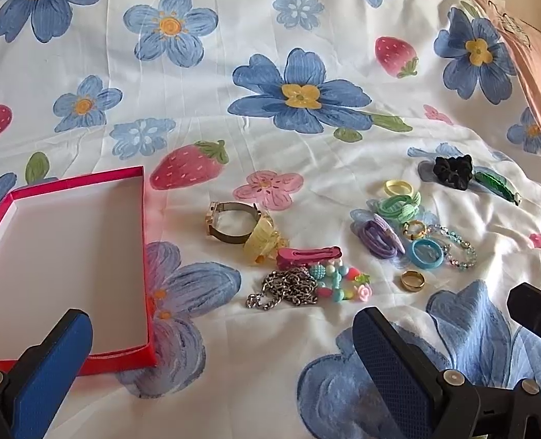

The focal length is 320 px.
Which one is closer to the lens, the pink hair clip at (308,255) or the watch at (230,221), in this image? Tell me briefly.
The pink hair clip.
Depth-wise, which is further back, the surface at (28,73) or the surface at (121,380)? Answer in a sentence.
My answer is the surface at (28,73).
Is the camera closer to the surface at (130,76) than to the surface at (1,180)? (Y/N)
N
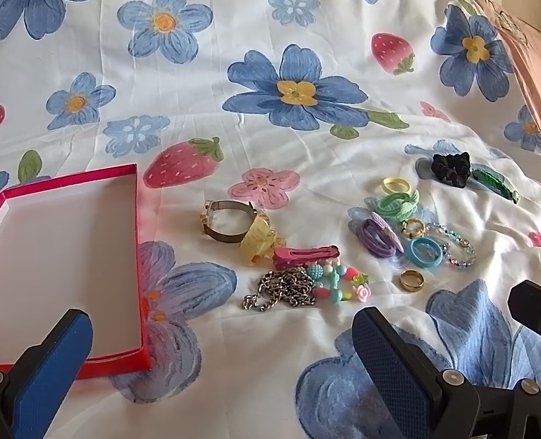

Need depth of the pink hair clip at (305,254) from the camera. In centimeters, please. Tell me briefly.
28.0cm, roughly.
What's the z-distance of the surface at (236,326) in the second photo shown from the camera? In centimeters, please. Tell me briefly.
21.9cm from the camera.
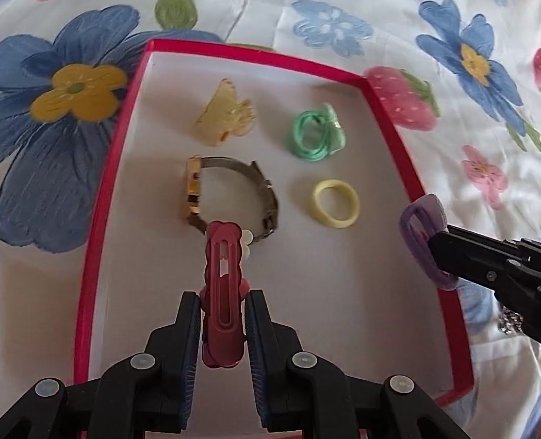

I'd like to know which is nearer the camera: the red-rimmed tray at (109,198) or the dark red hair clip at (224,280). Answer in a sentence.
It's the dark red hair clip.
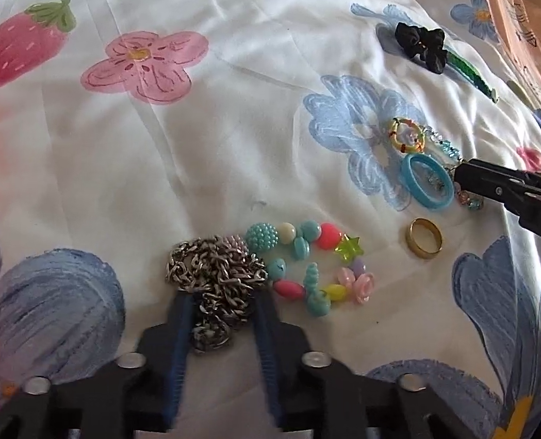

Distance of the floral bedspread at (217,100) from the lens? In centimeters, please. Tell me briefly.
17.2cm from the camera.
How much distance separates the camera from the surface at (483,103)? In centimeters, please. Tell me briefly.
Roughly 26.8cm from the viewpoint.
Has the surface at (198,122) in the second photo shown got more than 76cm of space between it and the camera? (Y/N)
N
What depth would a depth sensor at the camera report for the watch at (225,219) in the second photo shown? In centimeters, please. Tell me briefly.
Somewhere near 33.0cm.
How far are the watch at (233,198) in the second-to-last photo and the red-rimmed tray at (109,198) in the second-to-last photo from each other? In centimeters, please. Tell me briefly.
roughly 7.6cm
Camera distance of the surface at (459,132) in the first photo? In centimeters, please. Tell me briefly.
About 57.4cm.
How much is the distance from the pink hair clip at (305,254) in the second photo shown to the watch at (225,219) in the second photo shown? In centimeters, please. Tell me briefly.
Just about 9.7cm.
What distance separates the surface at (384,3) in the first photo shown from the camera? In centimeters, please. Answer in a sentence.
I'd say 59.6cm.
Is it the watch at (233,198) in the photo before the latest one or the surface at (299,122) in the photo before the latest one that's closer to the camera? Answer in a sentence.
The nearer one is the watch at (233,198) in the photo before the latest one.
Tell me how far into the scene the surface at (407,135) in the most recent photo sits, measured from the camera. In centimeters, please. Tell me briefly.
Somewhere near 19.9cm.
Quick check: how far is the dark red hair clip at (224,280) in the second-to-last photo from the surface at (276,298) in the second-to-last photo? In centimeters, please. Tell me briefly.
Around 6.0cm, point to point.
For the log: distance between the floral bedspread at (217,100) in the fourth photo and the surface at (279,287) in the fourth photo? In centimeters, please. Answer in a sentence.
That's roughly 11.2cm.
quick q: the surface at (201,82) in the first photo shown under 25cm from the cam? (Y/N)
N
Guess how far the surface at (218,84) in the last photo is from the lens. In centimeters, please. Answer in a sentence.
It's 17.9cm away.
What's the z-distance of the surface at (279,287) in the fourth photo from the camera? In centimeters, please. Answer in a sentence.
I'd say 12.7cm.
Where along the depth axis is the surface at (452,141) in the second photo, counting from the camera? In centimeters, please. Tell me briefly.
50.4cm or so.
